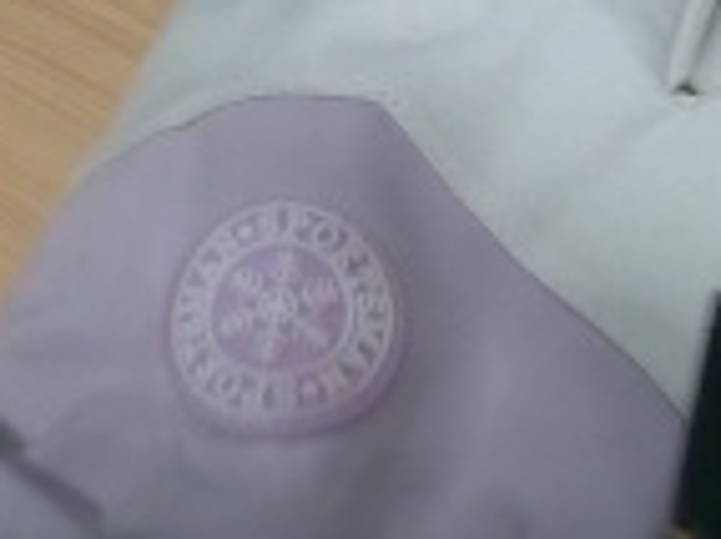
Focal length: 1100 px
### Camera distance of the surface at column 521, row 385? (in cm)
about 11.8 centimeters

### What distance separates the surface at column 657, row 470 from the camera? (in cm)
about 11.6 centimeters

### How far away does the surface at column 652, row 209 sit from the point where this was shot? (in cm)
about 13.3 centimeters

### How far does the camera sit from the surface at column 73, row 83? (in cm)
about 25.3 centimeters

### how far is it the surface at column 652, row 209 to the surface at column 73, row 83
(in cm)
about 16.1 centimeters

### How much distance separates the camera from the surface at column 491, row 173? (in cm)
about 13.6 centimeters

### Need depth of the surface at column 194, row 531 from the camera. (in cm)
about 10.8 centimeters

